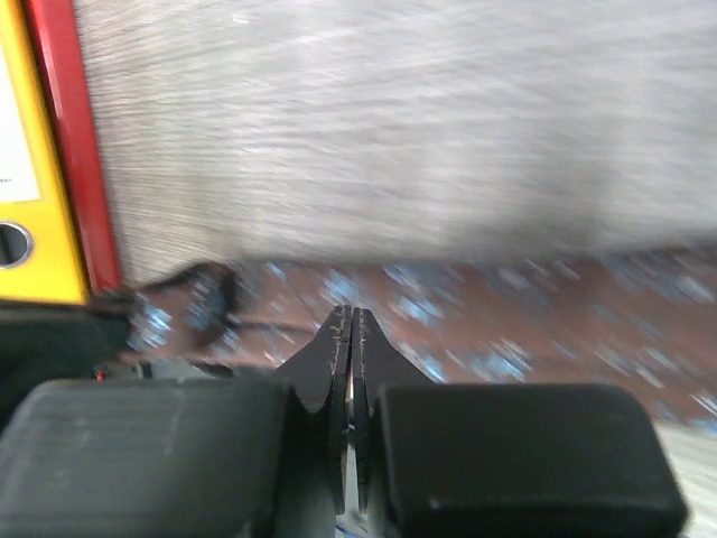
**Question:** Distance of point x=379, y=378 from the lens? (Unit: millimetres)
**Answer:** approx. 87 mm

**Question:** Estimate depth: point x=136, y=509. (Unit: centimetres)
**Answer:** approx. 2.9 cm

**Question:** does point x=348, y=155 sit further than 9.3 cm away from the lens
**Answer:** yes

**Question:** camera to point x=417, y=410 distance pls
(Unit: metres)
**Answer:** approx. 0.038 m

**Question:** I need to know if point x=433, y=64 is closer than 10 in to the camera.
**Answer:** yes

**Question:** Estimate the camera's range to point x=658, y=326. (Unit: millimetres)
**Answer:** approx. 103 mm

